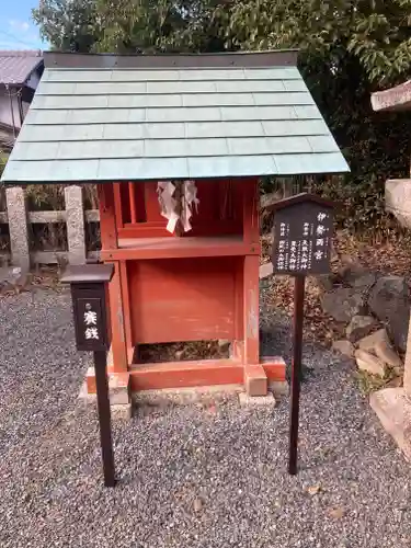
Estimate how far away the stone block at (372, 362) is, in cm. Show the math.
Edges: (354, 355), (386, 370)
Physical span ≈ 28.4 cm
Span in the image = √((386 - 354)² + (370 - 355)²) = 35 px
Focal length ≈ 430 px
Depth = focal length × physical span / span in the image = 430 × 28.4 / 35 = 348.9 cm
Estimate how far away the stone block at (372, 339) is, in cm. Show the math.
Edges: (359, 348), (387, 333)
Physical span ≈ 27.5 cm
Span in the image = √((387 - 359)² + (348 - 333)²) = 32 px
Depth = focal length × physical span / span in the image = 430 × 27.5 / 32 = 369.5 cm
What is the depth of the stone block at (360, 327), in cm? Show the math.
Edges: (347, 338), (373, 317)
Physical span ≈ 31.3 cm
Span in the image = √((373 - 347)² + (338 - 317)²) = 33 px
Depth = focal length × physical span / span in the image = 430 × 31.3 / 33 = 407.8 cm
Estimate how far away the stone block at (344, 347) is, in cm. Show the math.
Edges: (332, 342), (354, 351)
Physical span ≈ 21.4 cm
Span in the image = √((354 - 332)² + (351 - 342)²) = 24 px
Depth = focal length × physical span / span in the image = 430 × 21.4 / 24 = 383.4 cm
